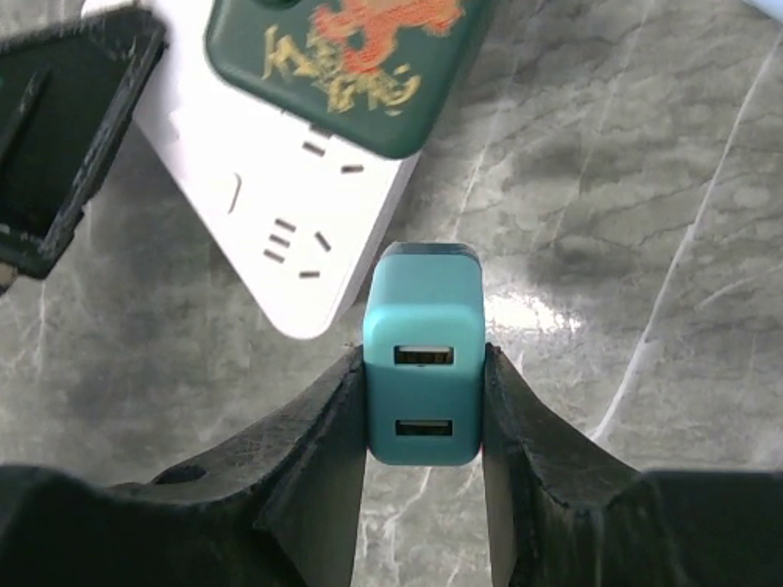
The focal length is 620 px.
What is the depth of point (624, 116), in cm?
20.0
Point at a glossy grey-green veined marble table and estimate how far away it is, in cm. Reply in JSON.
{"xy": [685, 277], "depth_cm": 20.4}
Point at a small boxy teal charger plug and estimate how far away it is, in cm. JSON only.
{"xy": [423, 373], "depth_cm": 12.7}
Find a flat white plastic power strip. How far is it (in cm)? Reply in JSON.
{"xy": [272, 214], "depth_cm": 21.5}
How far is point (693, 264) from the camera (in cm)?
20.2
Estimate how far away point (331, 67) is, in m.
0.144
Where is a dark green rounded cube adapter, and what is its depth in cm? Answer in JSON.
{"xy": [354, 27], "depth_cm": 14.1}
